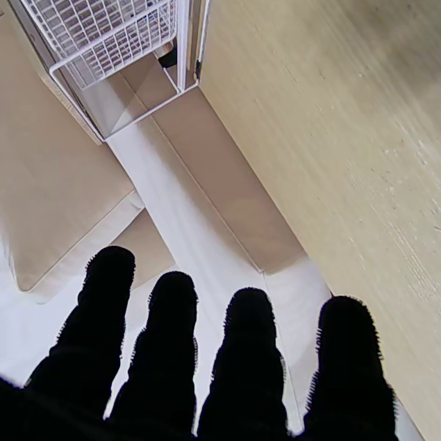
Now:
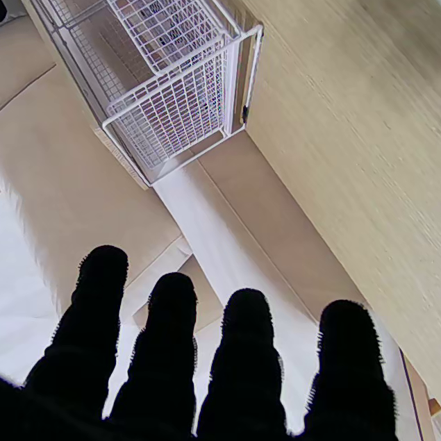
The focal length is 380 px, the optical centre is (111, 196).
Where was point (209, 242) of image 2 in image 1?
[162, 197]
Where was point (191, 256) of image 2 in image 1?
[143, 210]
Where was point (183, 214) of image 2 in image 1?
[136, 169]
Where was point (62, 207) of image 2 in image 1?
[14, 163]
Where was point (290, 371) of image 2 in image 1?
hidden
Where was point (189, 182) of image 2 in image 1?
[142, 138]
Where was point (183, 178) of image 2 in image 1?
[137, 133]
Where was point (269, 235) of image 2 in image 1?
[216, 190]
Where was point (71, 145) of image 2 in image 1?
[23, 99]
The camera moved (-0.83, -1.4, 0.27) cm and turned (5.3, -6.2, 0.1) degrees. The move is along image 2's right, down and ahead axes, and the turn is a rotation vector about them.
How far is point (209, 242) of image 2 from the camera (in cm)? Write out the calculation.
In image 1: (162, 197)
Lens distortion: small
Corrected for the turn = (162, 197) rotated by (-5.3, 6.2, -0.1) degrees = (205, 233)
Shift in y = 233 - 242 = -9 px, too small to triangulate
Depth by eye ~ 53.6 cm
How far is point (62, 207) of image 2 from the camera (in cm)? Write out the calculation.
In image 1: (14, 163)
Lens distortion: small
Corrected for the turn = (14, 163) rotated by (-5.3, 6.2, -0.1) degrees = (57, 199)
Shift in y = 199 - 207 = -8 px, too small to triangulate
Depth by eye ~ 60.1 cm
